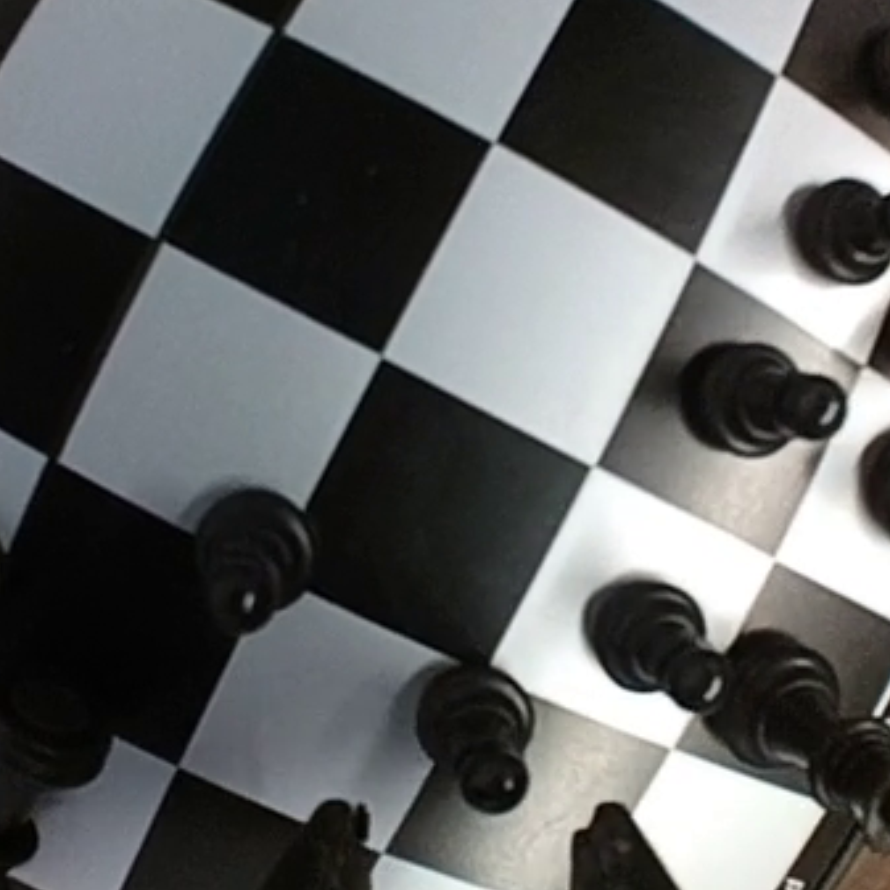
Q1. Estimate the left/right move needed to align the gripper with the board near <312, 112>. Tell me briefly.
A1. 2.1 cm left or so.

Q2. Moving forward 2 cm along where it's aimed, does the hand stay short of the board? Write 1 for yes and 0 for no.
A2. 1

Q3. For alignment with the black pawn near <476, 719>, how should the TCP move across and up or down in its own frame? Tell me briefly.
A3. 0.0 cm right and 0.4 cm up should do it.

